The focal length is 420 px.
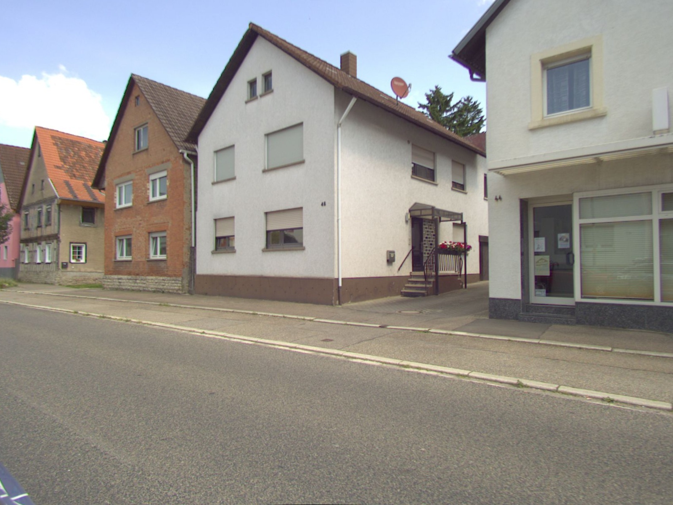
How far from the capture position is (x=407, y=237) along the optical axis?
15.6 m

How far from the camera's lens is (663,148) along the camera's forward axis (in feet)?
24.0

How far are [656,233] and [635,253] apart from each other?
0.47 meters

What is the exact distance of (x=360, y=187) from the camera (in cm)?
1355

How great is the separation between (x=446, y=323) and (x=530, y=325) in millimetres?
1615

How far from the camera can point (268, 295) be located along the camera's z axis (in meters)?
14.4

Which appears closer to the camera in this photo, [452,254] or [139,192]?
[452,254]

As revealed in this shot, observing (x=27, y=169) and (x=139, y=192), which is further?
(x=27, y=169)

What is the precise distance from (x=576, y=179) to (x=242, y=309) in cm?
915

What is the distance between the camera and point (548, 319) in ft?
28.3

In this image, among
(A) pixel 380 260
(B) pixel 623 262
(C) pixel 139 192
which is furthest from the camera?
(C) pixel 139 192

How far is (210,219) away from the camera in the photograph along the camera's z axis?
16973 mm

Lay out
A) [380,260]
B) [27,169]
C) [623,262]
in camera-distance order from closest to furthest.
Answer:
[623,262] < [380,260] < [27,169]

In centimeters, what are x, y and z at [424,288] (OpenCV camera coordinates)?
(308, 123, 1489)

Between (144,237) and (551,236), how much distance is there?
17322 mm

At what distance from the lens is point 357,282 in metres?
13.3

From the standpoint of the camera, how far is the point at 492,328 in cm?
844

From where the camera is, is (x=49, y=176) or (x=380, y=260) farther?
(x=49, y=176)

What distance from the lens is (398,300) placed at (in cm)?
1411

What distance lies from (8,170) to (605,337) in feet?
148

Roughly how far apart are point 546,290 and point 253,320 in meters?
6.79

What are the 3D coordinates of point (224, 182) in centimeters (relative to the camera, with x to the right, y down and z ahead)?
(-440, -266, 1630)

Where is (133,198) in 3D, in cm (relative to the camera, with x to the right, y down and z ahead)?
(-1027, -268, 2080)
